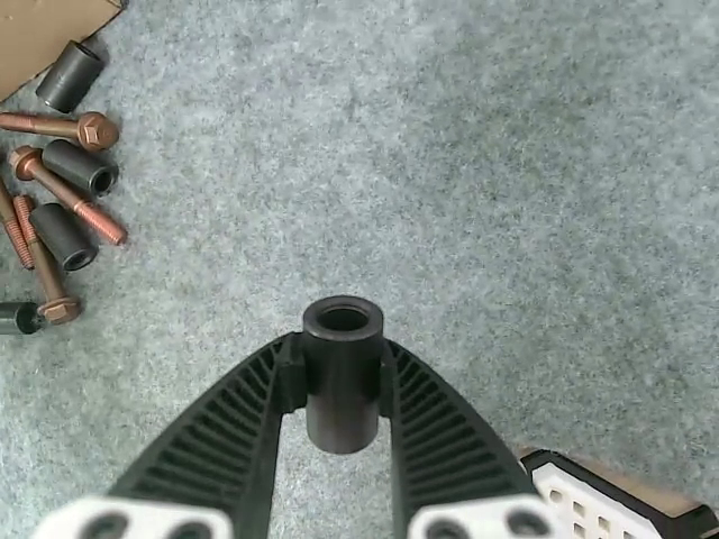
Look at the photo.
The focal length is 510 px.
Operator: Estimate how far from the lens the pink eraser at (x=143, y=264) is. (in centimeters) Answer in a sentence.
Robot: The camera can't see the pink eraser from here.
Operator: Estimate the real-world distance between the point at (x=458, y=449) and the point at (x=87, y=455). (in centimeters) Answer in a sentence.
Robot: My estimate is 26.4 centimeters.
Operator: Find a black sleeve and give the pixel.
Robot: (x=343, y=371)
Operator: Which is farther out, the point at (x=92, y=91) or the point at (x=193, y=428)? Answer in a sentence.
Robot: The point at (x=92, y=91) is further.
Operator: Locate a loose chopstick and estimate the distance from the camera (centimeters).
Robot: I'd need a view that shows the loose chopstick, and this one doesn't.
